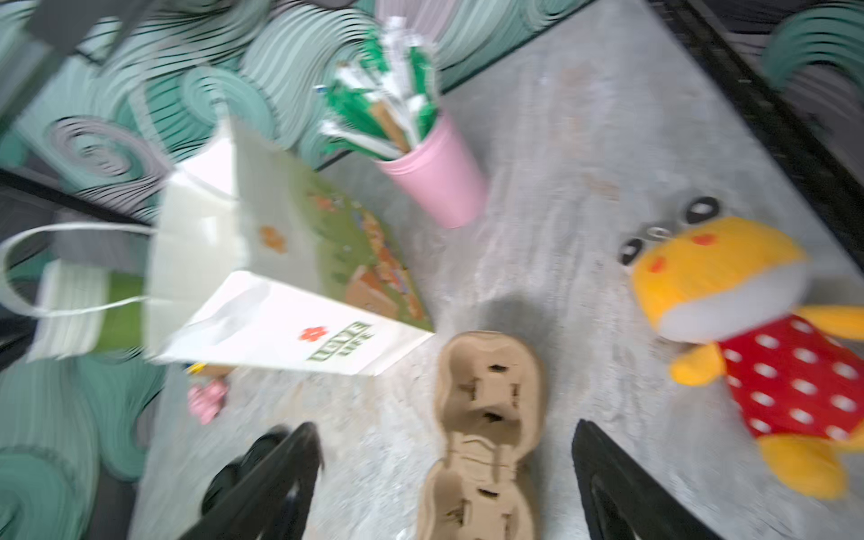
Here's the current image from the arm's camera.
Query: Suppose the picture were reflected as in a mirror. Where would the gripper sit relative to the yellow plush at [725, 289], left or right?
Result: right
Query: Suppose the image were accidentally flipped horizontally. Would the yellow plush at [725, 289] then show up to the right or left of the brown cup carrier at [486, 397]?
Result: left
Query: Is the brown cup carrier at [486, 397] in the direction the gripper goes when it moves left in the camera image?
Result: no
